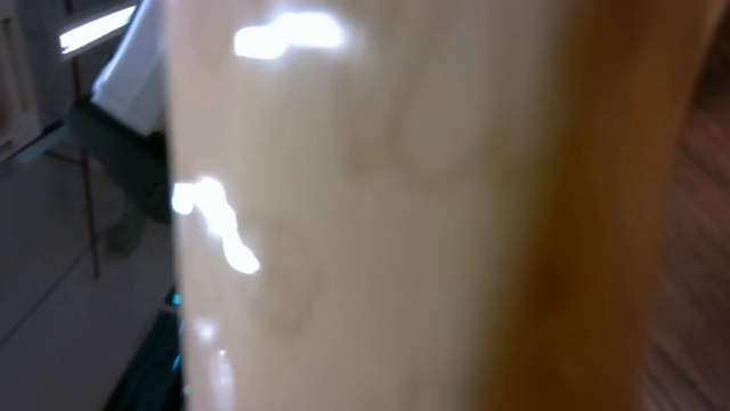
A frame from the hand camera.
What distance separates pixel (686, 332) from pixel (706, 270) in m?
About 0.04 meters

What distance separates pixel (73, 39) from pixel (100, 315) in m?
About 2.35 meters

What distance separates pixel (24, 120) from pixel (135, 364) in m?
About 2.28 meters

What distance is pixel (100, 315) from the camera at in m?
About 3.34 meters

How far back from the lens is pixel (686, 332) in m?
About 0.22 meters

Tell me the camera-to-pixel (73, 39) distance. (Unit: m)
About 2.78 meters

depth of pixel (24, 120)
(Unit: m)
About 2.70 meters

